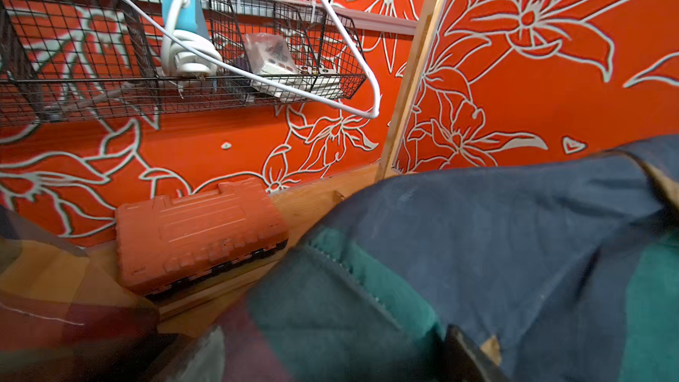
How far in front of the end effector tip, along its axis, is the orange tool case at <183, 239>? Roughly is fine.
approximately 30 cm

Left or right: where is the orange tool case at <183, 239> relative to the jaws?
left

